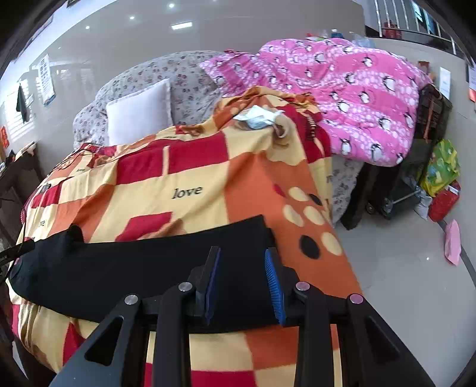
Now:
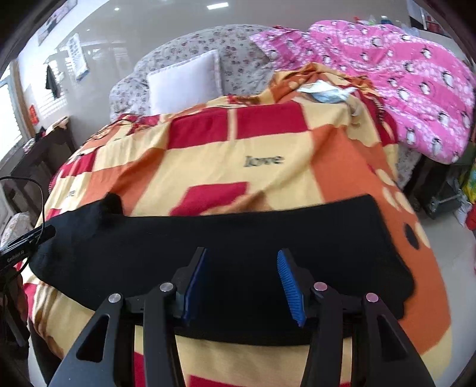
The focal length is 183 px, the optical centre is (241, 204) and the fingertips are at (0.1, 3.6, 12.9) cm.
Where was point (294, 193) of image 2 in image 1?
[206, 218]
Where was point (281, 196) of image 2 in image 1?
[195, 222]
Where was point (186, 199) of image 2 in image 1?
[128, 227]
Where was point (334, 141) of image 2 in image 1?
[250, 168]
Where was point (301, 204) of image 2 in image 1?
[209, 227]
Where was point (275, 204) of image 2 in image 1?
[189, 228]
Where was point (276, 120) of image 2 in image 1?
[202, 153]
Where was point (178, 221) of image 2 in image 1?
[117, 245]
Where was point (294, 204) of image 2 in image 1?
[204, 228]
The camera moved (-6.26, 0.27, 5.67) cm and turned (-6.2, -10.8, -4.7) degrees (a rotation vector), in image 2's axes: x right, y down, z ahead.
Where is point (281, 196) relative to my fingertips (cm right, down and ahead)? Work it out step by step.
Match in image 1: (195, 222)
Lens distortion: small
With the camera's turn undone = (195, 222) rotated by (6.2, 10.8, 4.7) degrees = (230, 200)
Shift in x = 230 - 281 = -51 px
Pixels from centre = 230 - 241 = -11 px
Depth = (focal length * move right - pixels from centre * move ahead) / shift = (183 * (-6.26) - (-11) * 5.67) / (-51) = (-1145.58 - (-62.37)) / (-51) = -1083.21 / (-51) = 21.2 cm
Right of the camera = (x - centre x) * depth / focal length = (281 - 241) * 21.2 / 183 = 4.6 cm
Down from the camera = (y - centre y) * depth / focal length = (196 - 204) * 21.2 / 183 = -0.9 cm
Offset = (right, down, depth) - fingertips = (4.6, -0.9, 21.2) - (0.1, 3.6, 12.9) = (4.5, -4.5, 8.3) cm
Would closing now pinch that exact spot? no
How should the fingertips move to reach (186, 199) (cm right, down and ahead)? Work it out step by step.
Match in image 1: (128, 227)
Lens distortion: too large to triangulate
Depth: about 22.9 cm
Right of the camera = (x - centre x) * depth / focal length = (186 - 241) * 22.9 / 183 = -6.9 cm
Down from the camera = (y - centre y) * depth / focal length = (199 - 204) * 22.9 / 183 = -0.6 cm
Offset = (right, down, depth) - fingertips = (-6.9, -0.6, 22.9) - (0.1, 3.6, 12.9) = (-7.0, -4.2, 10.0) cm
Would closing now pinch that exact spot? no
